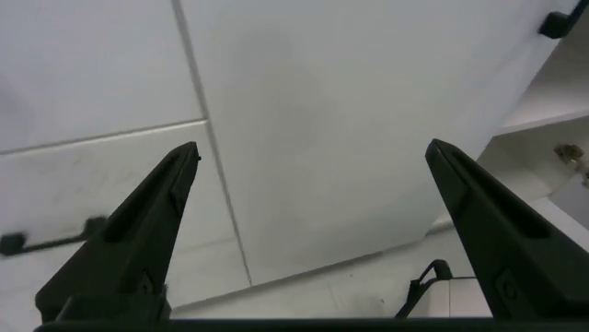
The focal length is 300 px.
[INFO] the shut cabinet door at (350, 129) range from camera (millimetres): 345
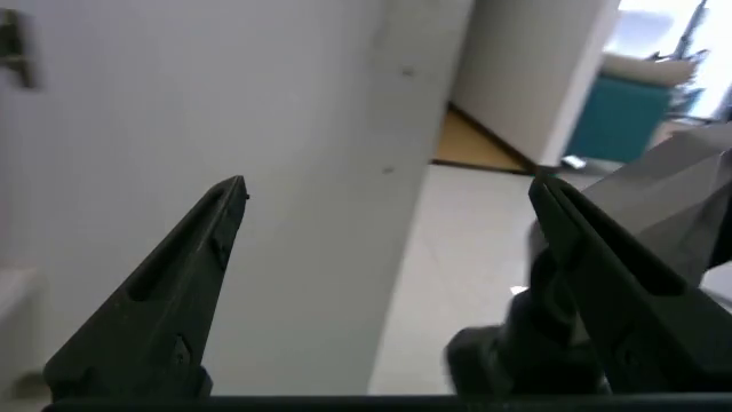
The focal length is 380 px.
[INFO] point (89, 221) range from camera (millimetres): 383
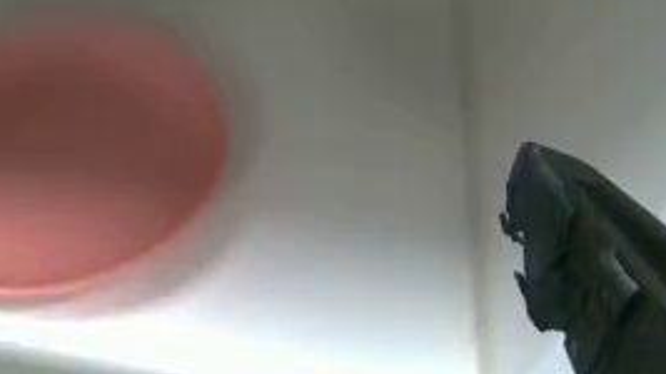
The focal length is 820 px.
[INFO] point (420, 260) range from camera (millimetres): 346
